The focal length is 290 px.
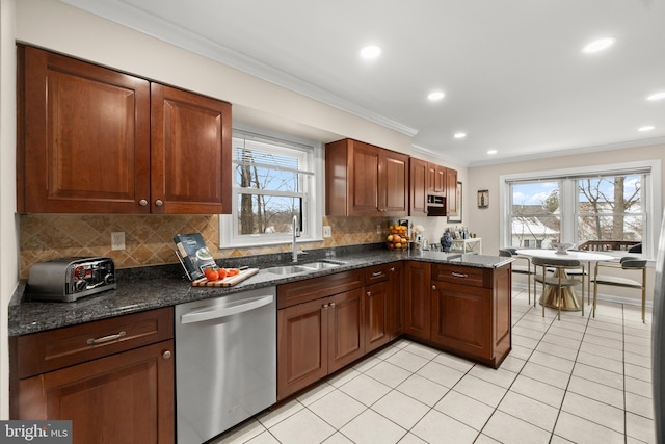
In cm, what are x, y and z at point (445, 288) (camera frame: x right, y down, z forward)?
(108, 64, 283)

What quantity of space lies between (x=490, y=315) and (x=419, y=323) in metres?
0.74

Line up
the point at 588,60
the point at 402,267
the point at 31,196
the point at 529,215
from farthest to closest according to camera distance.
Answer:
the point at 529,215
the point at 402,267
the point at 588,60
the point at 31,196

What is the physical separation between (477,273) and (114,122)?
2.86 m

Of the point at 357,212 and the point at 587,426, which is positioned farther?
the point at 357,212

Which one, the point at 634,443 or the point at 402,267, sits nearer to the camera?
the point at 634,443

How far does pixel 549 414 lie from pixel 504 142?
3750mm

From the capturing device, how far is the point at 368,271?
272 cm

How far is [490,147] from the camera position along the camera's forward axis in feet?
15.7

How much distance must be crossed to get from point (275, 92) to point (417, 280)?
2221mm

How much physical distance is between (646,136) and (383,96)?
13.5 ft

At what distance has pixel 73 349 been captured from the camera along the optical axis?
127cm

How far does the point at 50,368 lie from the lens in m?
1.22

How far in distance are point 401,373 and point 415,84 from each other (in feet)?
8.30

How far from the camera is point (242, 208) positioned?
263 centimetres

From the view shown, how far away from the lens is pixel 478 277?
2600 mm

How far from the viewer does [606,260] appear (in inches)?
148

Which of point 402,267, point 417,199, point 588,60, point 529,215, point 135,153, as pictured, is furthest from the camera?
point 529,215

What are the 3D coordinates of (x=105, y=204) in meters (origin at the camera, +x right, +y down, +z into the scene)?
(-1.25, -0.10, 1.63)

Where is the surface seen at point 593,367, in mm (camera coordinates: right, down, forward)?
(2324, 1294, 2621)

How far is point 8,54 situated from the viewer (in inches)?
47.7

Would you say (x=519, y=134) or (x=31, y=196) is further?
(x=519, y=134)

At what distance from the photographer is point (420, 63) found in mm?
2275
